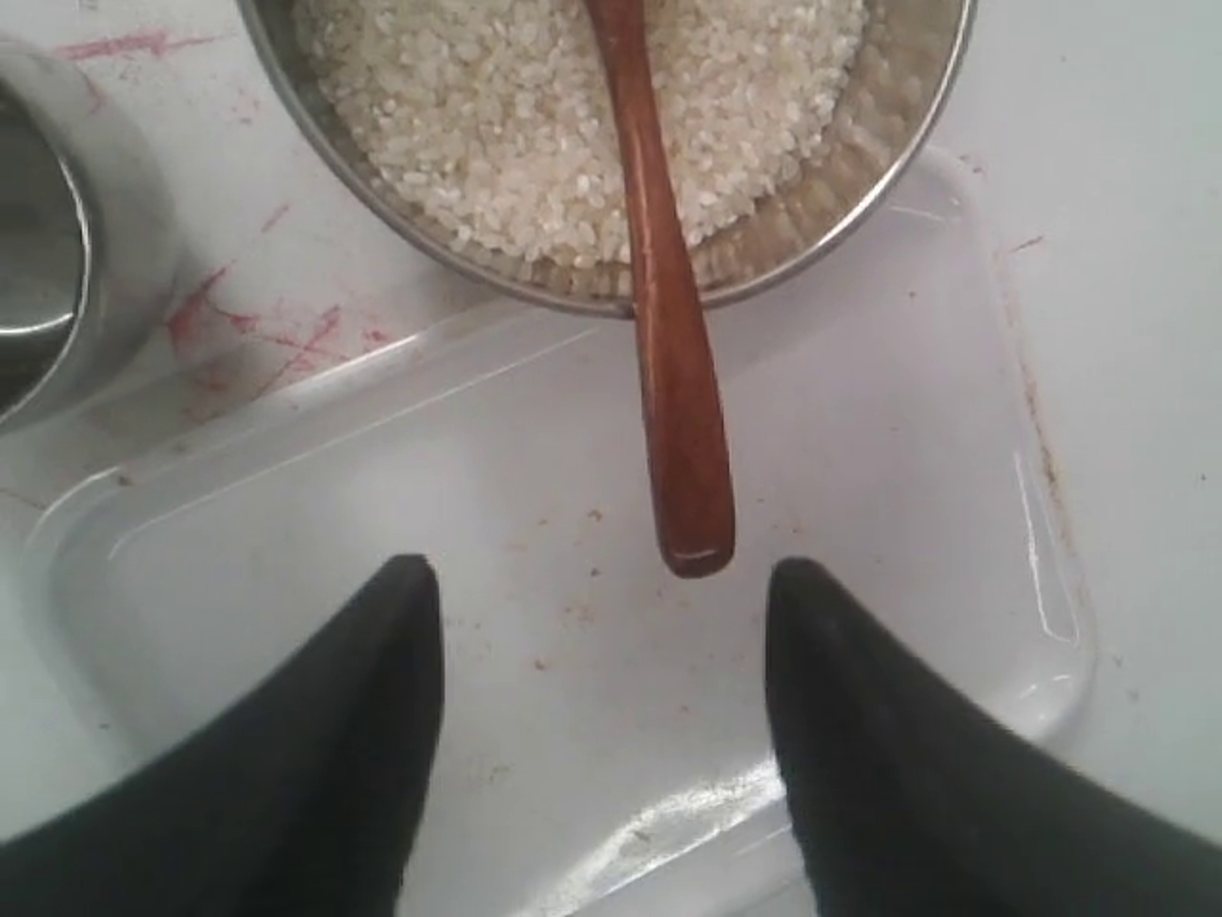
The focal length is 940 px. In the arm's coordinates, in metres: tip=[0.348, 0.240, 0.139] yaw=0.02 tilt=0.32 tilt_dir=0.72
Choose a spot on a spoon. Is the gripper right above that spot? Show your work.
Spoon: pixel (673, 383)
Where the gripper would land: (476, 461)
Error right in the image ≈ 0.028 m
Error up in the image ≈ 0.029 m
Image right, in the arm's axes = (cos(yaw), sin(yaw)) = (cos(0.02), sin(0.02)) = (1.000, 0.020)
Image up, in the arm's axes = (-sin(yaw), cos(yaw)) = (-0.020, 1.000)
Move = error right × image right + error up × image up = 0.028 × (1.000, 0.020) + 0.029 × (-0.020, 1.000) = (0.027, 0.030) m
New position = tip + move = (0.348, 0.240) + (0.027, 0.030) = (0.375, 0.270) m
Distance to move = √(0.027² + 0.030²) = 0.040 m
Lined up (within 0.02 m)? 0.040 ≥ 0.02, so no
